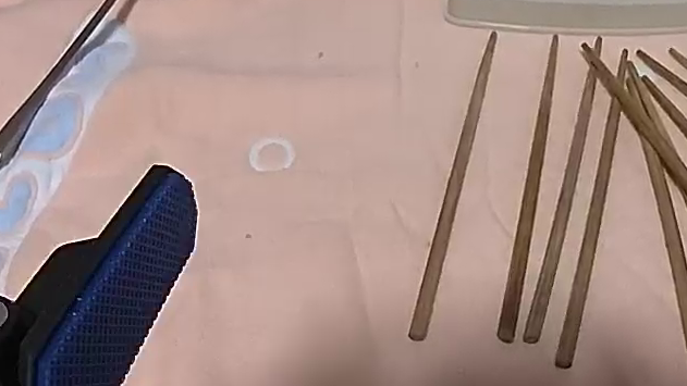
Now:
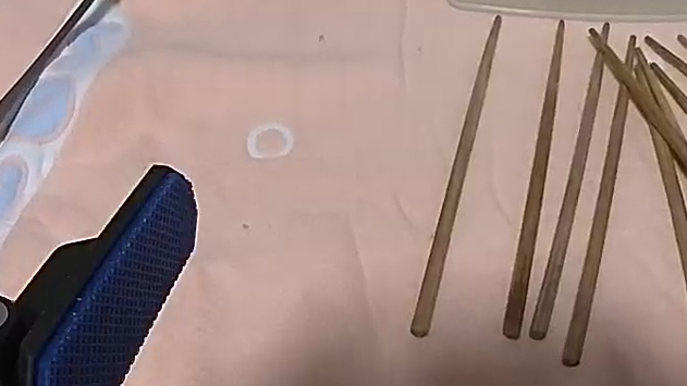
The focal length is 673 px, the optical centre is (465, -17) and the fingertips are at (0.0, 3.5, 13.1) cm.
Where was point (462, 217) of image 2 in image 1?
[458, 226]
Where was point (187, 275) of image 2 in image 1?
[189, 280]
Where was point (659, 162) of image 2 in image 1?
[649, 171]
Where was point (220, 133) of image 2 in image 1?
[223, 147]
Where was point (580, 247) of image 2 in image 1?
[573, 253]
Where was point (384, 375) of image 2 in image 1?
[383, 379]
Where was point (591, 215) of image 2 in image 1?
[584, 223]
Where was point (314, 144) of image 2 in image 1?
[314, 156]
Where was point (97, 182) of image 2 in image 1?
[103, 194]
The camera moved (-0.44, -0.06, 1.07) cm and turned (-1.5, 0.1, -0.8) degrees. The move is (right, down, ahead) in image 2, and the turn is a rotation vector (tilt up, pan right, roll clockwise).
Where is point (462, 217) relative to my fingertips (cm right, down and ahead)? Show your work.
Match in image 1: (458, 226)
Lens distortion: too large to triangulate
Estimated depth ≈ 30.0 cm
Right of the camera ≈ -0.1 cm
Down from the camera ≈ 10.9 cm
From the fingertips = (right, down, depth) - fingertips = (-0.1, 10.9, 30.0) - (0.0, 3.5, 13.1) = (-0.1, 7.4, 16.9) cm
Between the fingers? no
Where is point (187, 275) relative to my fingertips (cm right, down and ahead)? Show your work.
Match in image 1: (189, 280)
Lens distortion: too large to triangulate
Estimated depth ≈ 25.5 cm
Right of the camera ≈ -12.1 cm
Down from the camera ≈ 12.7 cm
From the fingertips = (right, down, depth) - fingertips = (-12.1, 12.7, 25.5) - (0.0, 3.5, 13.1) = (-12.1, 9.2, 12.4) cm
Between the fingers? no
